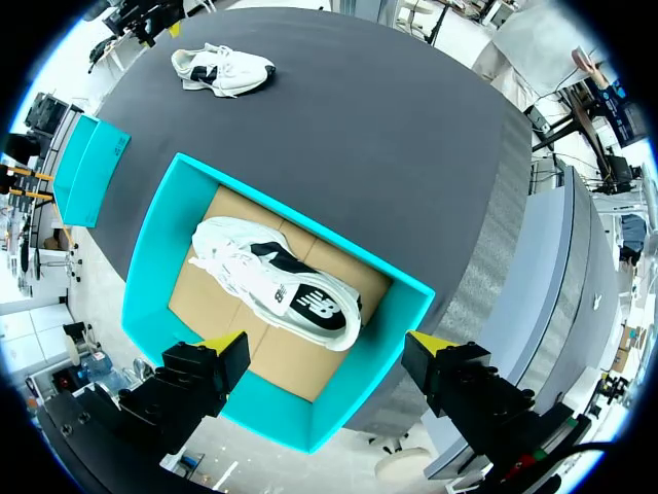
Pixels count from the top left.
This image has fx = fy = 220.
What depth does the camera see the spot at (447, 99) at? (in inches) A rough figure will do. Digits only.
=> 14
What's the z-distance of the spot at (342, 355) from the camera? (in inches) A rough figure will do. Digits only.
=> 14
Check which of the spot at (442, 333) and the spot at (312, 333) is farther from the camera.
=> spot at (442, 333)
camera to the spot at (391, 85) distance pls
(in inches) A rough figure will do. Digits only.
=> 14
i need the depth for the spot at (266, 416)
(in inches) A rough figure will do. Digits only.
=> 10
How far into the scene is the spot at (312, 425), counting from the camera? (in inches) A rough figure will do. Digits only.
=> 11
Please determine how far apart the spot at (447, 99) and the spot at (342, 355) are. (in inches) A rough figure will do. Digits only.
=> 24
dist the spot at (312, 333) to the spot at (442, 333)? (in inches) A rough figure will do. Digits only.
=> 10
